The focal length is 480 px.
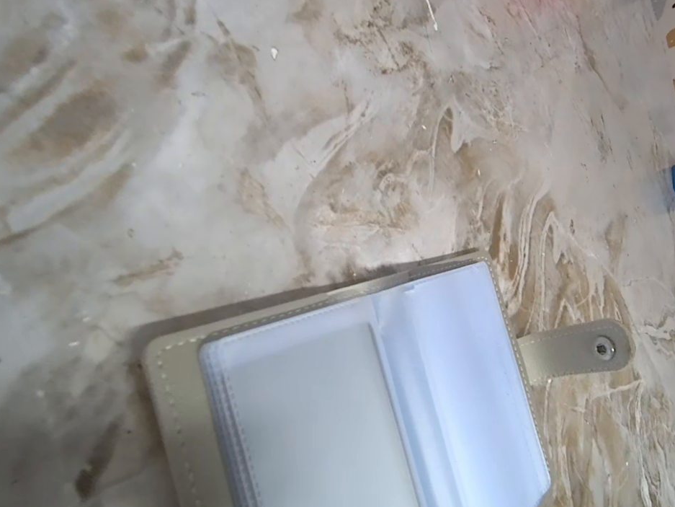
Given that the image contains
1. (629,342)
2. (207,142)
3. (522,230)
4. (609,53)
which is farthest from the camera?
(609,53)

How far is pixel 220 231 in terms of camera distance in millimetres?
142

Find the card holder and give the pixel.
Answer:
(359, 433)

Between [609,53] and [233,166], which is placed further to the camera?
[609,53]

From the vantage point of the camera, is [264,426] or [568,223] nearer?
[264,426]

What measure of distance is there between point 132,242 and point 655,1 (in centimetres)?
76.6

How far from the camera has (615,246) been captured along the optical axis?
0.33 meters

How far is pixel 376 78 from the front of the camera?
0.21 metres

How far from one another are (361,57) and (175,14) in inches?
3.01

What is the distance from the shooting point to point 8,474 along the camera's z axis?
0.10m

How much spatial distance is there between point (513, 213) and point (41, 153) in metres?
0.21

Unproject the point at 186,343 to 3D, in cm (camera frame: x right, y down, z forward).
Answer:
(-3.8, 2.2, 12.5)

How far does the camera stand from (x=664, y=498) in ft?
0.95

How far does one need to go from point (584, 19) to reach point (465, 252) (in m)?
0.29

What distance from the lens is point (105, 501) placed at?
0.11 metres

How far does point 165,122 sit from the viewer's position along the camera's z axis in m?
0.14

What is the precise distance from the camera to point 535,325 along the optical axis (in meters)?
0.24

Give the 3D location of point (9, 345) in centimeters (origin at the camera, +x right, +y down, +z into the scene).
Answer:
(-6.7, 1.8, 10.4)
